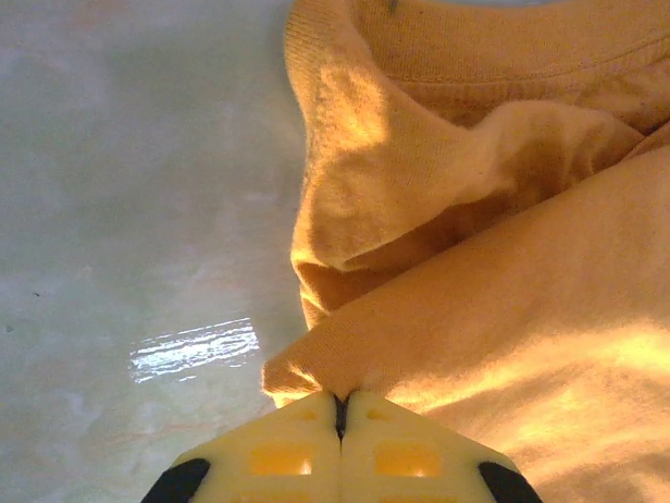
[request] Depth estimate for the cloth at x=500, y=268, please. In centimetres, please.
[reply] About 12.3 cm from the camera.
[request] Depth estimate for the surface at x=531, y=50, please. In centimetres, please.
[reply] About 12.7 cm from the camera.
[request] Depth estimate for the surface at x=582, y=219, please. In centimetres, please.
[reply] About 12.8 cm from the camera.
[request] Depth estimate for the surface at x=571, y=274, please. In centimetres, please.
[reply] About 12.7 cm from the camera.
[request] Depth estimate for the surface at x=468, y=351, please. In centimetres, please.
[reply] About 11.8 cm from the camera.
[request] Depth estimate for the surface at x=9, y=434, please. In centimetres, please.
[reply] About 11.7 cm from the camera.
